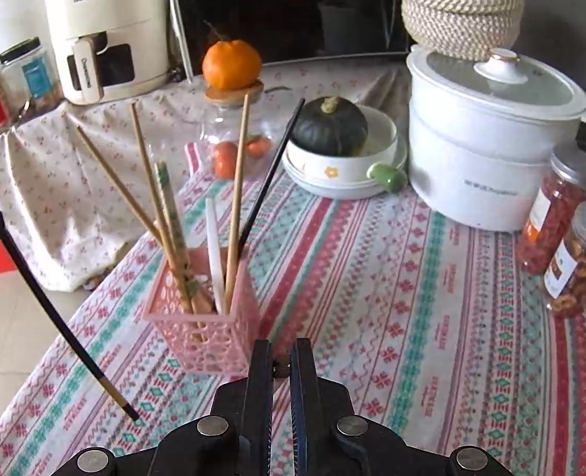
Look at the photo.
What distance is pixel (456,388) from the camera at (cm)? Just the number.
31.2

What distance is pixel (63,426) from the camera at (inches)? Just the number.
11.7

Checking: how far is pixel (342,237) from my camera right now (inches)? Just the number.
18.4

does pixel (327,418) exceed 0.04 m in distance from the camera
Yes

